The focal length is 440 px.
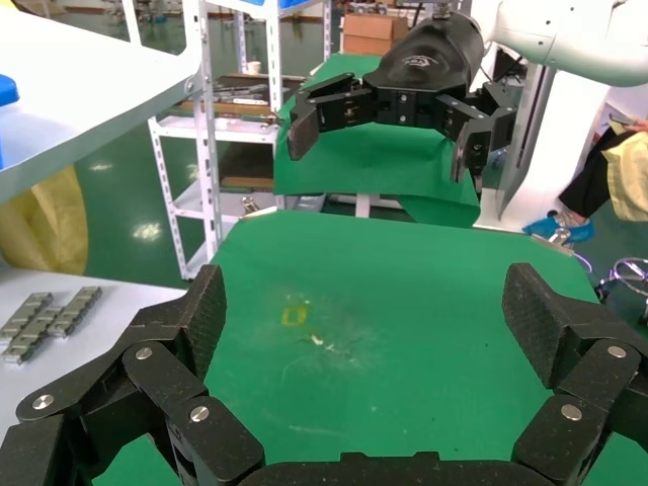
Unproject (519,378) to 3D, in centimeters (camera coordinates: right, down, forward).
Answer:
(23.0, 15.9, 50.9)

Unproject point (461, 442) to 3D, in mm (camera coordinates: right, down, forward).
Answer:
(138, 201, 434)

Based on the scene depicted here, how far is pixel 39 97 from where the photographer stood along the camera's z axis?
45.8 cm

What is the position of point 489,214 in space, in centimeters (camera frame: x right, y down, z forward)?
(74.5, -13.0, 196.7)

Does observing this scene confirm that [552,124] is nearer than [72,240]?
No

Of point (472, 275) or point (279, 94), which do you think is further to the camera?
point (279, 94)

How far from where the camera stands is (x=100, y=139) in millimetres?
390

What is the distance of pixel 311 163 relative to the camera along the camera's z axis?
1332 mm

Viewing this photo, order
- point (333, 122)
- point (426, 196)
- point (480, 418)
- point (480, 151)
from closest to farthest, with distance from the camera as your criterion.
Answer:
1. point (480, 151)
2. point (333, 122)
3. point (480, 418)
4. point (426, 196)

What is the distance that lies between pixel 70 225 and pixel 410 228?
0.62 m

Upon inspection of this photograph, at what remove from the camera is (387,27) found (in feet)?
8.62

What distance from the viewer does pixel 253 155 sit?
2.03m

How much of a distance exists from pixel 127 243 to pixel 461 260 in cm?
167.3

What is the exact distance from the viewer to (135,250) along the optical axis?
1924mm

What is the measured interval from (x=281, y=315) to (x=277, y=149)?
0.82 meters

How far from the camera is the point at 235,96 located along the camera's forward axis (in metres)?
1.54

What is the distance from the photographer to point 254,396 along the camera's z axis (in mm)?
474

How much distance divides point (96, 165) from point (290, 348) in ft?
8.41

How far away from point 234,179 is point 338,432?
1.49m

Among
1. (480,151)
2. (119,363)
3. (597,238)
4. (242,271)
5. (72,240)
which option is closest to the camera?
(119,363)

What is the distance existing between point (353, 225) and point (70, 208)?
0.51 metres

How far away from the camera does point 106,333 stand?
0.69m

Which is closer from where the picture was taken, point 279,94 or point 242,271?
point 242,271
